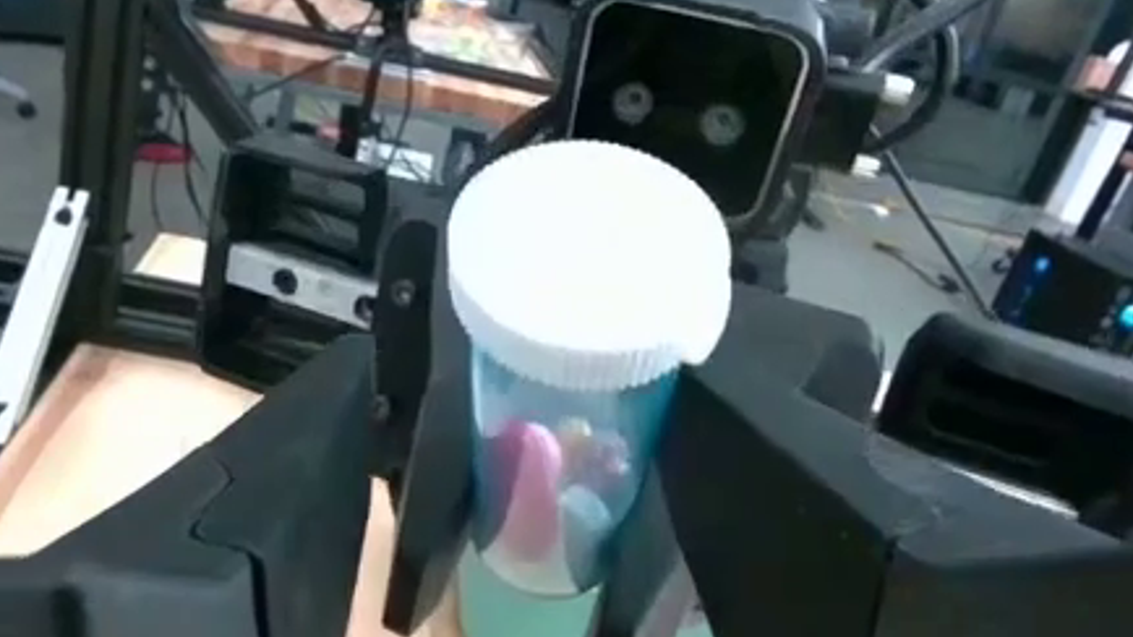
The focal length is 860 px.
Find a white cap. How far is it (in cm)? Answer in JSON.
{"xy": [588, 238], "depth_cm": 8.5}
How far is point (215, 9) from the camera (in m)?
1.678
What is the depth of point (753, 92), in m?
0.165
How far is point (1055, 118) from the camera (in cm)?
493.2
